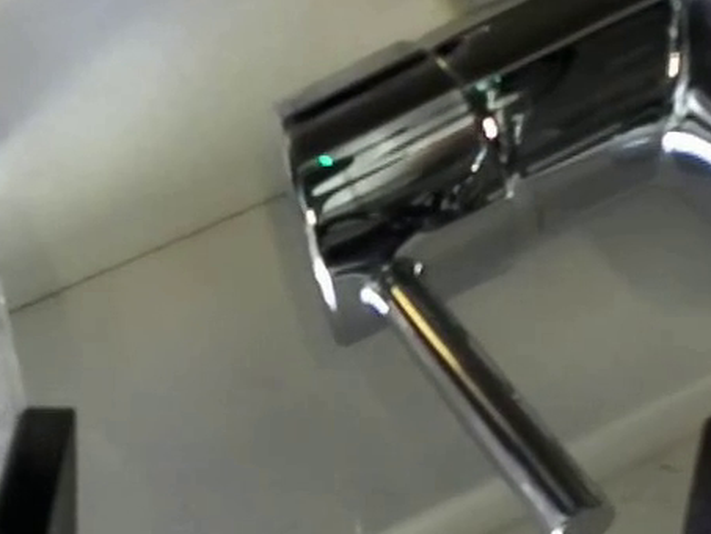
**Question:** camera to point x=214, y=470 distance pls
Answer in cm. No need to be exact. Digits only.
**Answer:** 26

**Question:** From the camera's viewpoint, is point x=104, y=35 closer in than point x=584, y=242? Reply YES or NO.
**Answer:** YES.

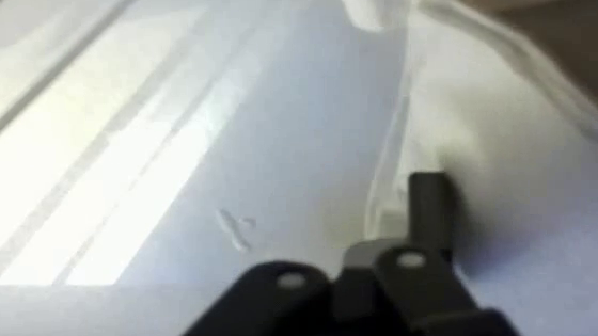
**Question:** camera to point x=525, y=106 distance pls
Answer in cm. No need to be exact. Digits only.
**Answer:** 13

**Question:** From the camera's viewpoint, is point x=524, y=227 closer in than point x=305, y=257? Reply YES or NO.
**Answer:** YES.

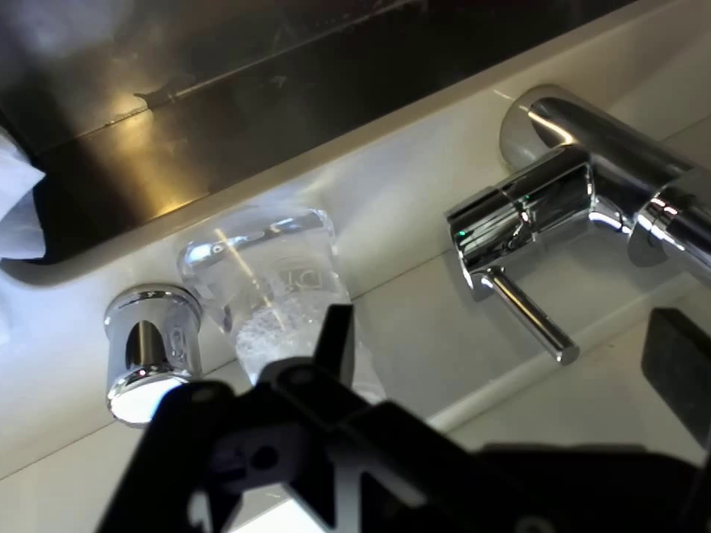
**Question:** camera to point x=295, y=151 distance pls
Answer in cm. No need to be exact. Digits only.
**Answer:** 34

**Question:** From the camera's viewpoint, is point x=487, y=233 closer in than point x=243, y=95? Reply YES or NO.
**Answer:** YES.

